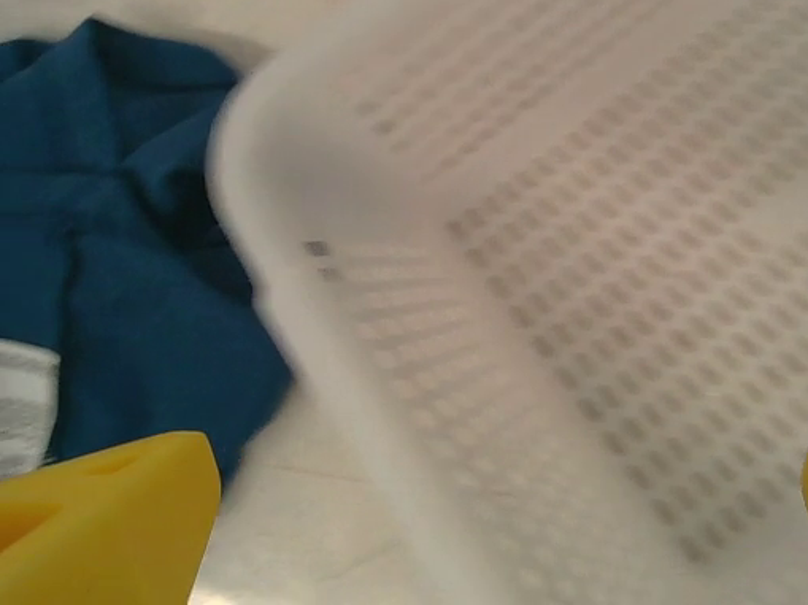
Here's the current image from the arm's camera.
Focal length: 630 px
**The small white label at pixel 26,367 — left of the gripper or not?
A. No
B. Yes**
B

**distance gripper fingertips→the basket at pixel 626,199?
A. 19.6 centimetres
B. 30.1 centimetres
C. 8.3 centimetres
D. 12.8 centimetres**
A

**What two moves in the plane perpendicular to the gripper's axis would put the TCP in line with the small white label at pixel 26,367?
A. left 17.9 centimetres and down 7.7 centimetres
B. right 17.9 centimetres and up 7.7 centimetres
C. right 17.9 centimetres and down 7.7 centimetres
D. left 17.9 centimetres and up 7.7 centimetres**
A

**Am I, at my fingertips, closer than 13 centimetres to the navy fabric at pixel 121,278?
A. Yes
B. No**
B

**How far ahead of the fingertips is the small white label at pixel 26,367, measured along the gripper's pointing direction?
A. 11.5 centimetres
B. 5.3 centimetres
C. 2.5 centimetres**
A

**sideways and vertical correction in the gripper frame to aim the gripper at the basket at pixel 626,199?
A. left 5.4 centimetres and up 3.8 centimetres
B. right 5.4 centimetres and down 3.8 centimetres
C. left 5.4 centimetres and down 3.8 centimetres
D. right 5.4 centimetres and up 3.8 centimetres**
B

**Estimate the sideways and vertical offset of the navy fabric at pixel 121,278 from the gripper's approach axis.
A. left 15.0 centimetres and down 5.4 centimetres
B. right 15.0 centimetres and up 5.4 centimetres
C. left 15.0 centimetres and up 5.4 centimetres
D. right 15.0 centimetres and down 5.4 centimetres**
A

